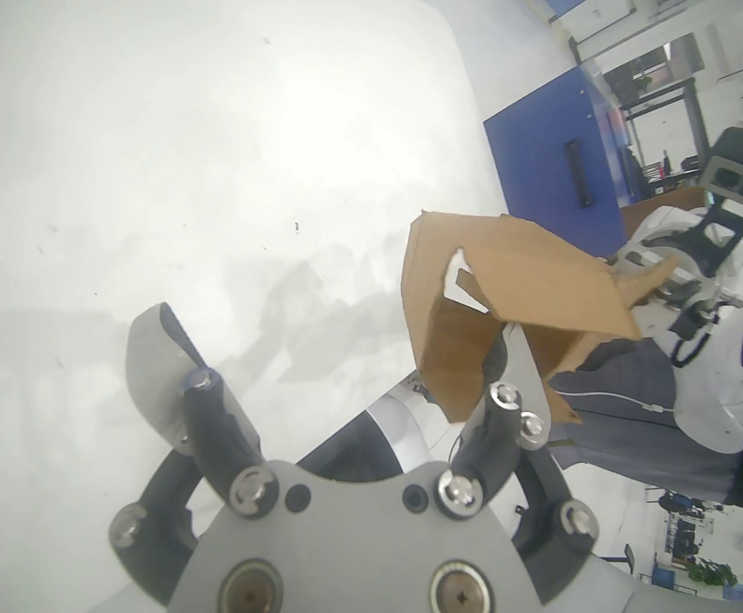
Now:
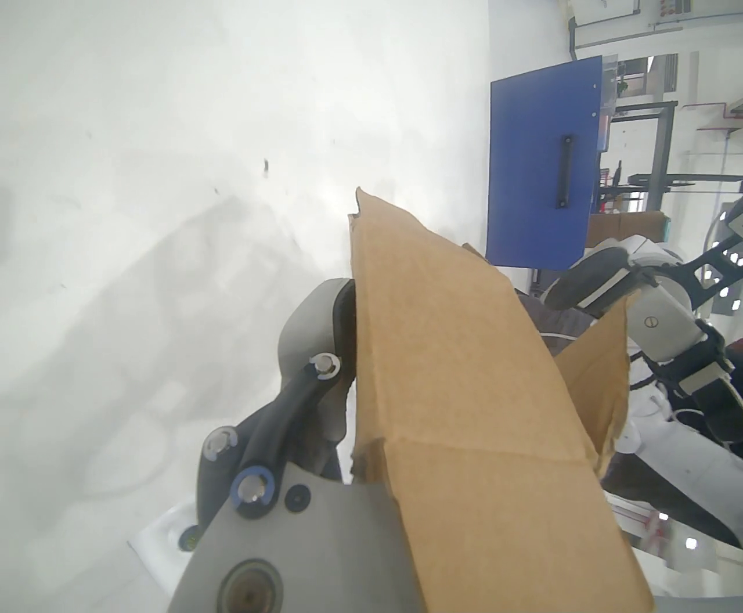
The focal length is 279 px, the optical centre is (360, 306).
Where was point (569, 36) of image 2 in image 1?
[572, 54]
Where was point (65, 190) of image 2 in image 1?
[175, 260]
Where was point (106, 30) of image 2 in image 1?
[188, 164]
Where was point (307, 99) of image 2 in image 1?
[321, 177]
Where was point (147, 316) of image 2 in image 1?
[227, 338]
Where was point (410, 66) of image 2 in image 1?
[400, 132]
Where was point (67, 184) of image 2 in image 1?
[175, 257]
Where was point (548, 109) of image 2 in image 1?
[544, 126]
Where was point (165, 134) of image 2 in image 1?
[230, 219]
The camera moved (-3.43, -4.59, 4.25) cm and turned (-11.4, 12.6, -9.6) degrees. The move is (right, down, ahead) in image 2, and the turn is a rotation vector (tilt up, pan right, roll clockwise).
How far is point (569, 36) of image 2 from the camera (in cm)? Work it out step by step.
Same point in image 1: (572, 54)
Lens distortion: too large to triangulate
Depth by eye ≈ 412.8 cm
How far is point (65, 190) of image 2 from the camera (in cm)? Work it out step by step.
Same point in image 1: (175, 260)
Lens distortion: too large to triangulate
Depth by eye ≈ 12.4 cm
